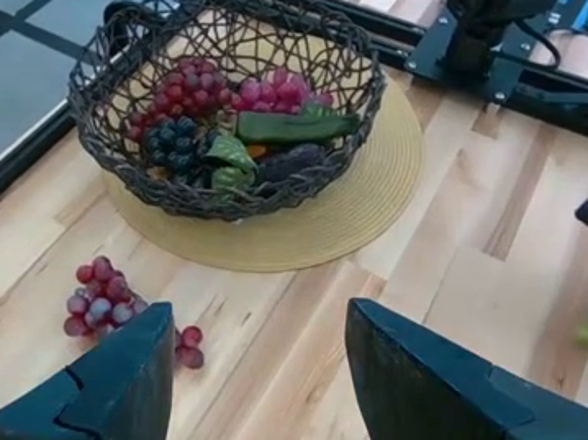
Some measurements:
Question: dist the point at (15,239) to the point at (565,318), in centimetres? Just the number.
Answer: 53.7

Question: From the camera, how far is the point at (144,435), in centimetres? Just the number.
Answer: 7.6

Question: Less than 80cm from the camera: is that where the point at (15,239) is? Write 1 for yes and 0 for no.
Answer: 1

